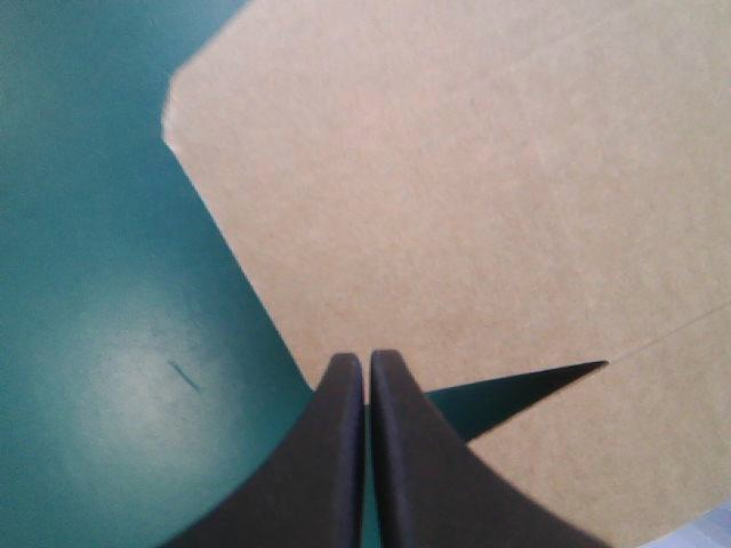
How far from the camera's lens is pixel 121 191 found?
0.775ft

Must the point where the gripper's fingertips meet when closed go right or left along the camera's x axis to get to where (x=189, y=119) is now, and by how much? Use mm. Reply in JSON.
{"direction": "left", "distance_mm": 61}

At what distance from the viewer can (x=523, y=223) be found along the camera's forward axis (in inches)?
7.68

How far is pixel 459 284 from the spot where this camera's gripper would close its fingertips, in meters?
0.090

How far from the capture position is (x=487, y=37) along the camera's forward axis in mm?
180

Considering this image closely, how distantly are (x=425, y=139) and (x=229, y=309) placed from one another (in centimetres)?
11.2

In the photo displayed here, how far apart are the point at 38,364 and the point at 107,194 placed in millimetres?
77

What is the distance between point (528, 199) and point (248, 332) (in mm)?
126

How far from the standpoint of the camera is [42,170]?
9.26 inches

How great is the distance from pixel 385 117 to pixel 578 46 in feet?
0.210

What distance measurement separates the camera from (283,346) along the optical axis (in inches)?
9.46

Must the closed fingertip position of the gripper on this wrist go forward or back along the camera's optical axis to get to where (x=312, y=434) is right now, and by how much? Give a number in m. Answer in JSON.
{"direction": "back", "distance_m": 0.036}

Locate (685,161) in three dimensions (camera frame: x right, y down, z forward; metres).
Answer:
(0.106, -0.028, 0.186)

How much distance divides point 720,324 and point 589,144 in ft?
0.265

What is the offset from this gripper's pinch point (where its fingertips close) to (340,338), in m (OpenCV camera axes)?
(-0.009, 0.003, 0.090)

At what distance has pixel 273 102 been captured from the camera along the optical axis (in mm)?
191

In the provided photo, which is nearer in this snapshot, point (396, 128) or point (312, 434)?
point (312, 434)

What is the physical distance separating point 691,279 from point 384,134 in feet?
0.384

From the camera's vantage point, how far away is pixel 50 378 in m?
0.238

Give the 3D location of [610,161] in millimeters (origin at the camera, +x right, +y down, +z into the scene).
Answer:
(82, -28, 188)

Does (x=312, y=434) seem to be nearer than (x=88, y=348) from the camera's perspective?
Yes

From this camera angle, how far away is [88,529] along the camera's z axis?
0.241m

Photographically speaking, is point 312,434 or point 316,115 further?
point 316,115

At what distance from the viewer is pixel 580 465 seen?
0.211 metres

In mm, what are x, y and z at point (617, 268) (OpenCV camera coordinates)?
(89, 8, 197)
